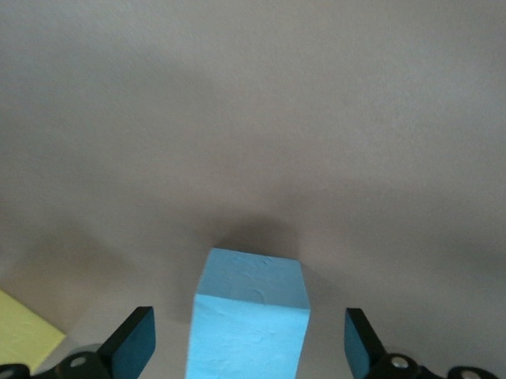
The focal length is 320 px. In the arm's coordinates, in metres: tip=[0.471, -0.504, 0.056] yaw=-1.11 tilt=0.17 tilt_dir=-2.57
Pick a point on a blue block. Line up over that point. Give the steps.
Blue block: at (251, 308)
Spot straight below the gripper: (249, 322)
Gap right in the image ≈ 0.002 m
Gap up in the image ≈ 0.008 m
Image right, in the arm's axes = (cos(yaw), sin(yaw)) = (cos(-1.11), sin(-1.11)) = (0.445, -0.896)
Image up, in the arm's axes = (-sin(yaw), cos(yaw)) = (0.896, 0.445)
Move = gap right * image right + gap up * image up = 0.002 * (0.445, -0.896) + 0.008 * (0.896, 0.445) = (0.008, 0.002) m
Goal = tip + move = (0.471, -0.504) + (0.008, 0.002) = (0.479, -0.502) m
Distance to move = sqrt(0.008^2 + 0.002^2) = 0.008 m
Lined up before the move (within 0.02 m)? 0.008 < 0.02, so yes
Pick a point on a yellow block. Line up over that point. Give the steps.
Yellow block: at (28, 338)
Spot straight below the gripper: (249, 322)
Gap right in the image ≈ -0.155 m
Gap up in the image ≈ -0.039 m
Image right, in the arm's axes = (cos(yaw), sin(yaw)) = (cos(-1.11), sin(-1.11)) = (0.445, -0.896)
Image up, in the arm's axes = (-sin(yaw), cos(yaw)) = (0.896, 0.445)
Move = gap right * image right + gap up * image up = -0.155 * (0.445, -0.896) + (-0.039) * (0.896, 0.445) = (-0.104, 0.122) m
Goal = tip + move = (0.471, -0.504) + (-0.104, 0.122) = (0.367, -0.382) m
Distance to move = sqrt((-0.104)^2 + 0.122^2) = 0.160 m
Lined up before the move (within 0.02 m)? 0.160 >= 0.02, so no
